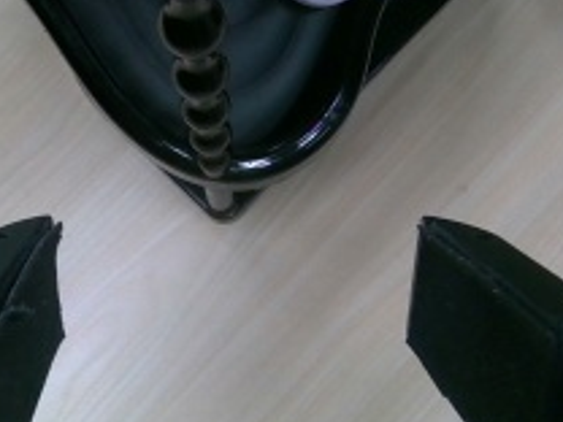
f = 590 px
A string stretched from the point at (250, 44) to the point at (450, 177) would measure 170 mm.
From where the picture was taken, the point at (1, 85) is about 361 mm away.
Of the point at (250, 44) and the point at (450, 177), the one in front from the camera's view is the point at (250, 44).
The point at (429, 382) sits 358 mm from the camera.
